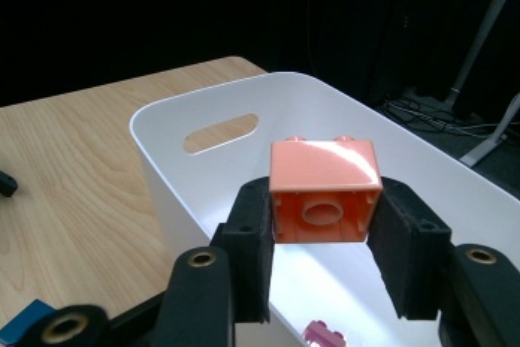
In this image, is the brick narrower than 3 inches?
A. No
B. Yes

B

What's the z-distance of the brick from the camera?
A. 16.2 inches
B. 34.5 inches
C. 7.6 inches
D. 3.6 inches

D

